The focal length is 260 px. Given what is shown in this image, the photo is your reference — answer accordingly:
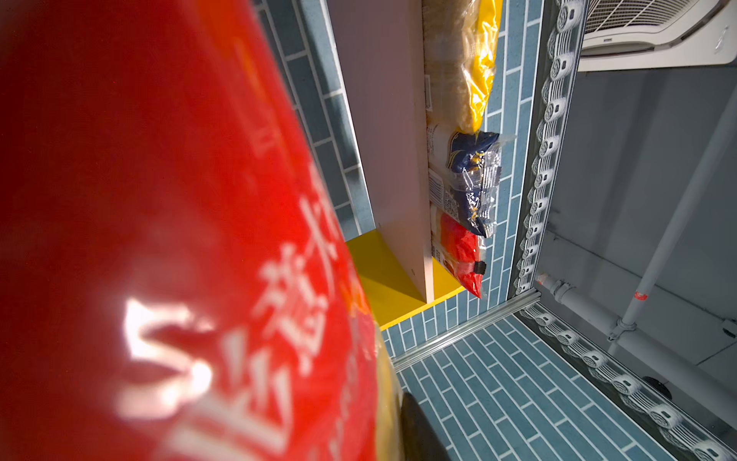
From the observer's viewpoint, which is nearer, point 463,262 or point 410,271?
point 463,262

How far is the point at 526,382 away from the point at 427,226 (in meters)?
0.717

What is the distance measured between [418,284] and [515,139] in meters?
0.455

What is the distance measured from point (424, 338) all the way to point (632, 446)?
52.1 centimetres

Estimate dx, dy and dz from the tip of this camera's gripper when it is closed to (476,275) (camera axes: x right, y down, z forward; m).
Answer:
(0.125, -0.027, 0.178)

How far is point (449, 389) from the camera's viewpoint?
789 mm

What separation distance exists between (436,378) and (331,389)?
2.840ft

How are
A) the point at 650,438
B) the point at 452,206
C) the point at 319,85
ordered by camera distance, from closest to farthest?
the point at 452,206
the point at 319,85
the point at 650,438

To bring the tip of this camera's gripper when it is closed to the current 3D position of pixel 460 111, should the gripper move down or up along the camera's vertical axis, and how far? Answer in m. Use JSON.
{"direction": "up", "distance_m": 0.140}

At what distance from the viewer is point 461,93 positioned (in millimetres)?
168

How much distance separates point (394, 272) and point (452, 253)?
180mm

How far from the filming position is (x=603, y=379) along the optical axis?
70.0cm

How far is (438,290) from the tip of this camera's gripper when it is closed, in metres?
0.329

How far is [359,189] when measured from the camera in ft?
1.805

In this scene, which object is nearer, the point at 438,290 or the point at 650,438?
the point at 438,290

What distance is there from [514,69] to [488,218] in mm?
480

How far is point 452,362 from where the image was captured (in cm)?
84.6

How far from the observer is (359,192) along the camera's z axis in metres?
0.554

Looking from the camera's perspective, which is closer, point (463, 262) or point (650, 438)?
point (463, 262)

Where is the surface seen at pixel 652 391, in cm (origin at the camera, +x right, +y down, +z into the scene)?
(75.0, 32.8, 65.5)

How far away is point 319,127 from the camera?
469mm

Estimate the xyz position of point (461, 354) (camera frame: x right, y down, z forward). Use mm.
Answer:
(344, 319, 859)

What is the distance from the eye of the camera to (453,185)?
21.4cm

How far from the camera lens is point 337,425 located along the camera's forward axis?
0.223ft

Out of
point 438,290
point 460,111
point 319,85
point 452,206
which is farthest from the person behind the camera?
point 319,85

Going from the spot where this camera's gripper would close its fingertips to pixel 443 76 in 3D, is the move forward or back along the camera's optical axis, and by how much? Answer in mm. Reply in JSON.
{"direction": "forward", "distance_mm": 85}

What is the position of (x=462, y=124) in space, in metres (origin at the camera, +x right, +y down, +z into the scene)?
(0.072, -0.083, 0.180)
